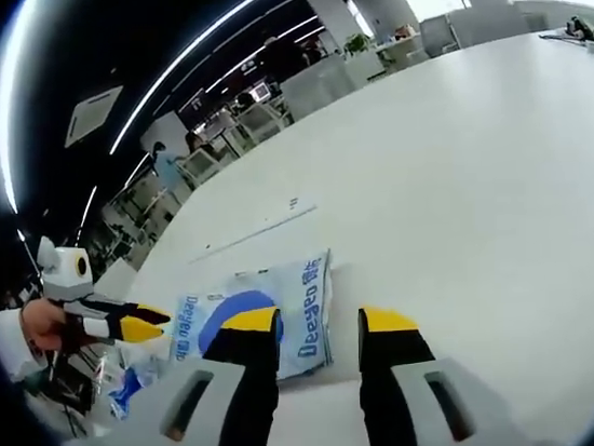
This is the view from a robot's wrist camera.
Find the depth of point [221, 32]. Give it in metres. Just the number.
3.265
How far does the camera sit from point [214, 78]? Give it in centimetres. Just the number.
423.6
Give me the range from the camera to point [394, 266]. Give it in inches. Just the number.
6.5
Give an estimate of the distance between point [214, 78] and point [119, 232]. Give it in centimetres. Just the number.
409.7
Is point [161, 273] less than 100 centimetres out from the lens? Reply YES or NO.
YES
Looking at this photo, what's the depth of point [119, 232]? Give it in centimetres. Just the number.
395.9
